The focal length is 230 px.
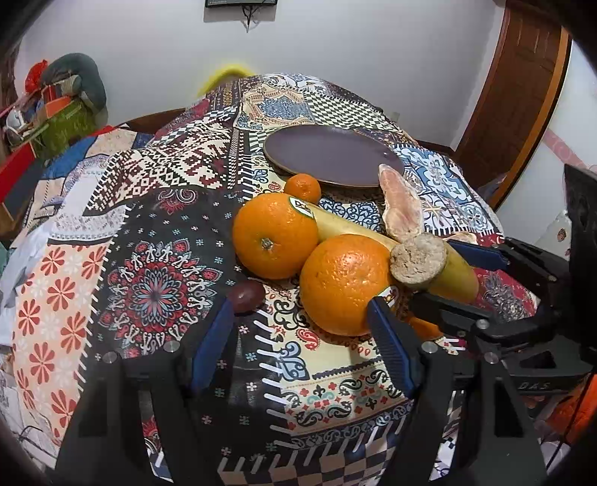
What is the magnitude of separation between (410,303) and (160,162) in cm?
29.9

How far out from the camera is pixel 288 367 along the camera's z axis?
0.126 metres

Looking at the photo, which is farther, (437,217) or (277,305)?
(437,217)

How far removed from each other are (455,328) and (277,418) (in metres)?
0.109

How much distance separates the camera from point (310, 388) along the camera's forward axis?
0.117 metres

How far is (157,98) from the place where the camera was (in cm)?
105.5

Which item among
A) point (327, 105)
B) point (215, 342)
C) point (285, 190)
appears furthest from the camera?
point (327, 105)

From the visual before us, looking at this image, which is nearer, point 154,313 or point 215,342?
point 215,342

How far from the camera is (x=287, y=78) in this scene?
0.539 m

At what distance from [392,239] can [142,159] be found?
31.0 centimetres

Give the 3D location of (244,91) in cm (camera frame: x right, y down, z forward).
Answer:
(-14.3, -39.6, 50.2)

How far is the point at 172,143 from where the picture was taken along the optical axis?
0.275 m

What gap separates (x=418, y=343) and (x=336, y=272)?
0.209ft

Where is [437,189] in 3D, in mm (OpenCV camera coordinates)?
(209, -80, 298)

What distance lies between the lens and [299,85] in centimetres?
54.2

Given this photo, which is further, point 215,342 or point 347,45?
point 347,45

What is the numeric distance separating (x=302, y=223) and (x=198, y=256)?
8.5 cm

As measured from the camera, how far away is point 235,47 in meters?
0.960

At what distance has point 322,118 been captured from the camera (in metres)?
0.474

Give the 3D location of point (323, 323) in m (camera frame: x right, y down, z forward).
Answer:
(0.015, 0.048, 0.132)

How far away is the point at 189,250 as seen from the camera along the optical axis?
16.9cm

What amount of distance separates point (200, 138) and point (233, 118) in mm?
123

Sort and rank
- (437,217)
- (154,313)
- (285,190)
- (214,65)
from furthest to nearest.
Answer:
(214,65)
(437,217)
(285,190)
(154,313)
